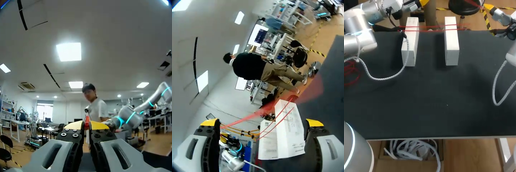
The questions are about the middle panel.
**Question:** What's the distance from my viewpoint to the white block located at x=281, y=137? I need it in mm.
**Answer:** 224 mm

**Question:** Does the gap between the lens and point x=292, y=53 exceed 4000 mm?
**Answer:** nope

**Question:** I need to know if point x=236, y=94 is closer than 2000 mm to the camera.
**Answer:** nope

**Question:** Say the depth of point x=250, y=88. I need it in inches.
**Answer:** 107.5 in

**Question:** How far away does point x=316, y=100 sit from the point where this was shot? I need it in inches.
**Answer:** 9.6 in

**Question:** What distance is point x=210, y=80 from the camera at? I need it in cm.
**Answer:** 281.8 cm

